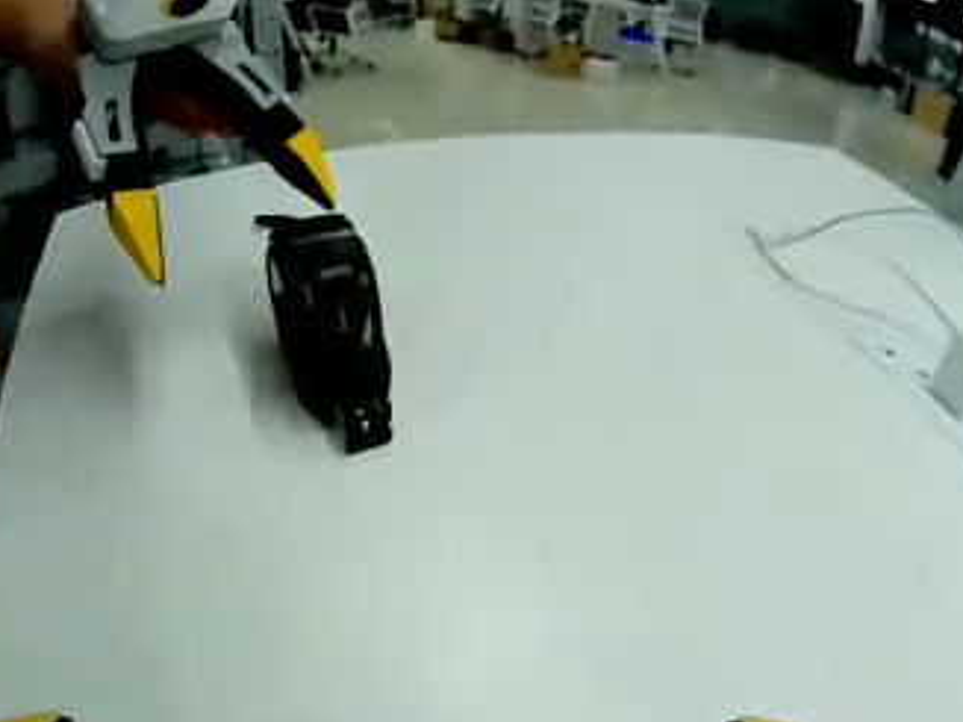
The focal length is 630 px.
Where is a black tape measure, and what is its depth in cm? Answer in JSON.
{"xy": [322, 287], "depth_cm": 27.3}
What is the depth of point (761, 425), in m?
0.309
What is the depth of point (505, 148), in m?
0.599
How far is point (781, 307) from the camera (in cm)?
40.1
